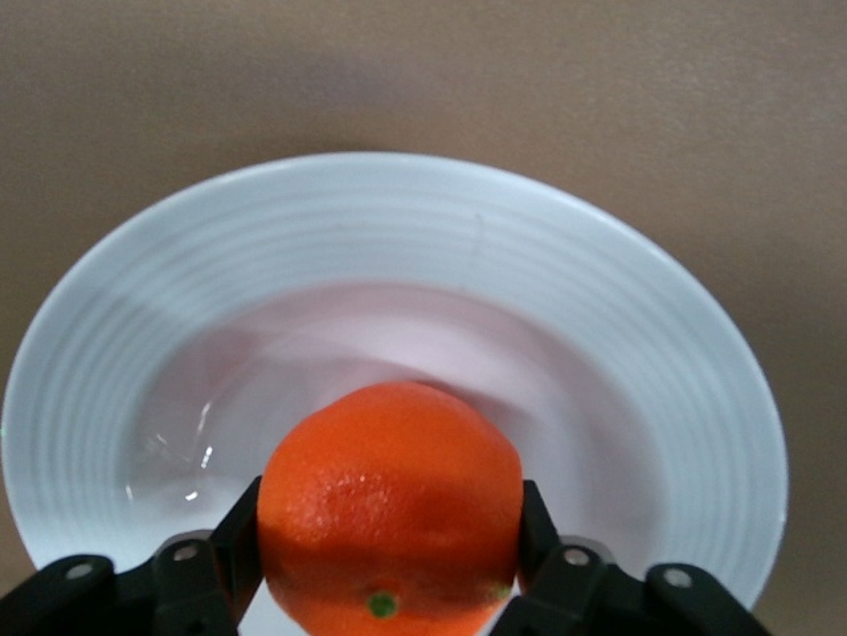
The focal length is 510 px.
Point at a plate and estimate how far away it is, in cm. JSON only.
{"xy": [635, 331], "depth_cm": 13.2}
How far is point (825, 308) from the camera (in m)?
0.144
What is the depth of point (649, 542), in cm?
16.5
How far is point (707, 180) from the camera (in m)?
0.132
